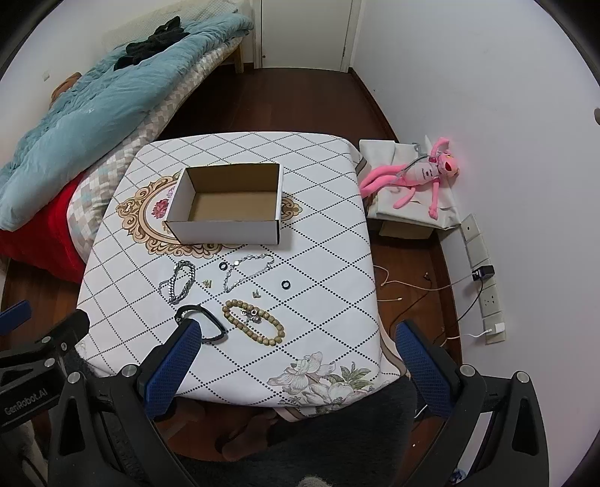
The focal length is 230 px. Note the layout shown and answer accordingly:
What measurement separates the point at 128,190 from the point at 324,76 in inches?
78.19

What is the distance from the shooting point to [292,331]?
0.312m

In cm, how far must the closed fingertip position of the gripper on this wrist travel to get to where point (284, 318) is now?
19.9

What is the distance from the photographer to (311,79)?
5.115 ft

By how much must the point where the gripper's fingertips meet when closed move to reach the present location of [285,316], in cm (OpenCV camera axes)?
(-2.0, 5.2, 19.1)

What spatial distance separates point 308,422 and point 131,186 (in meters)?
0.591

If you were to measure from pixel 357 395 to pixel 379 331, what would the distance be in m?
0.104

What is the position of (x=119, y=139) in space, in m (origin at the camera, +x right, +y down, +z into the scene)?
(-0.507, -0.323, 0.444)

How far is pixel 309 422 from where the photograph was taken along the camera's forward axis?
293 millimetres

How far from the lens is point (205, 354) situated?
0.288 metres

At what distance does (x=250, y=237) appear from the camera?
346mm

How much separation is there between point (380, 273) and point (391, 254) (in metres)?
0.099

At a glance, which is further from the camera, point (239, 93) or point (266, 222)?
point (239, 93)

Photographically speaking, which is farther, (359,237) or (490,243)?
(490,243)

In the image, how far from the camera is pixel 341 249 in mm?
373

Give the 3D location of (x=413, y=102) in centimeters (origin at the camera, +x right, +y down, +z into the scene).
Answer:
(56.5, -75.2, 85.5)

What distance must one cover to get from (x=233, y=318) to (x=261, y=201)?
20.8 centimetres

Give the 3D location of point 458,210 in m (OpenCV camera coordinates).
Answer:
(0.576, -0.158, 0.682)

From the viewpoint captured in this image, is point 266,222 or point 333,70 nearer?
point 266,222

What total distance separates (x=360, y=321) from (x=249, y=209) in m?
0.261

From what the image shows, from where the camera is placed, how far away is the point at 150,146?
1.565 ft

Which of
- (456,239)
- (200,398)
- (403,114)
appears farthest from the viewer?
(403,114)

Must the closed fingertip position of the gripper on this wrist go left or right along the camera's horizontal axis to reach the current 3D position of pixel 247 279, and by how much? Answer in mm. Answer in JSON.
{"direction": "left", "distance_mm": 78}

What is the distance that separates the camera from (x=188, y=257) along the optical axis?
0.350m

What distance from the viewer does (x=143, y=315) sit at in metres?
0.301

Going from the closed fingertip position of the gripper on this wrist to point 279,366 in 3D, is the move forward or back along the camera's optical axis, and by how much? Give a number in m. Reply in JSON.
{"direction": "forward", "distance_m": 0.160}

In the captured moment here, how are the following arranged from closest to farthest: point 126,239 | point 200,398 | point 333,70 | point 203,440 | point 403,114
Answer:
point 200,398
point 126,239
point 203,440
point 403,114
point 333,70
